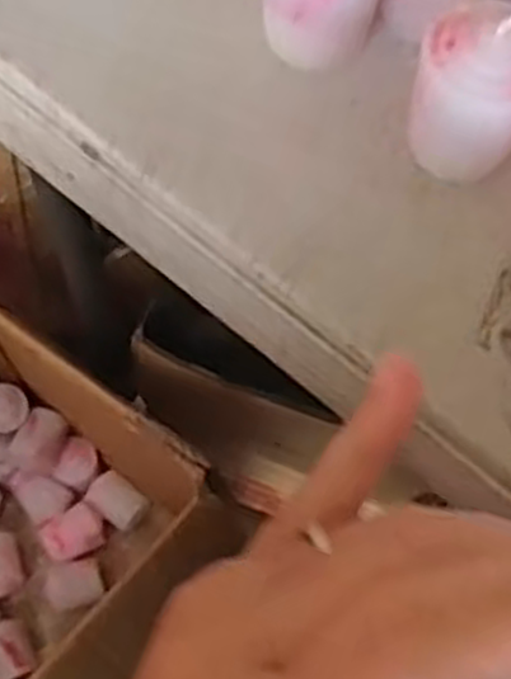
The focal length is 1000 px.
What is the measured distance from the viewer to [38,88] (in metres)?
0.324

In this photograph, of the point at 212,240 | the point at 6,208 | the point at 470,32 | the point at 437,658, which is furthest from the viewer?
the point at 6,208

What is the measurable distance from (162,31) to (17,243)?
50.2 cm

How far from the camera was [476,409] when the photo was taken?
0.281 metres

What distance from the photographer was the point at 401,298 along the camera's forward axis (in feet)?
0.965

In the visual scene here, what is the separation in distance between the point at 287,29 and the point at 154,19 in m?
0.050

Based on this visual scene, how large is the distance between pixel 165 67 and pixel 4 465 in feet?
1.869

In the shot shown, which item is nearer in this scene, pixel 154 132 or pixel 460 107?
pixel 460 107

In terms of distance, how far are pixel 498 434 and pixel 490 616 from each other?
137 mm

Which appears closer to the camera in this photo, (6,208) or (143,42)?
(143,42)

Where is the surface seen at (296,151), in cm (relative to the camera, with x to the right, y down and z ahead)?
(1.3, -5.8, 31.1)

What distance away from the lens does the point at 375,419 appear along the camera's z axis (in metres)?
0.215

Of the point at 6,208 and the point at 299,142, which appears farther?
the point at 6,208

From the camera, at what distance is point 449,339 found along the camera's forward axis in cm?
28.9

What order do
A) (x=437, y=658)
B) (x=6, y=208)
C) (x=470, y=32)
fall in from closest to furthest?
1. (x=437, y=658)
2. (x=470, y=32)
3. (x=6, y=208)

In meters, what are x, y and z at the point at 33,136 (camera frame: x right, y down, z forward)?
(-0.073, -0.067, 0.335)

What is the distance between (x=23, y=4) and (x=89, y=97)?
0.140ft

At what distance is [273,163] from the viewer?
12.20 inches

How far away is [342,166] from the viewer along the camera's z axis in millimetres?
310

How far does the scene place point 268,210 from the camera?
0.304 m

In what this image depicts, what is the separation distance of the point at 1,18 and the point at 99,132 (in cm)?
5.3

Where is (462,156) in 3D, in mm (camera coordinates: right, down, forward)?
(59, -52, 288)

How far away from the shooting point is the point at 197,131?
1.022ft
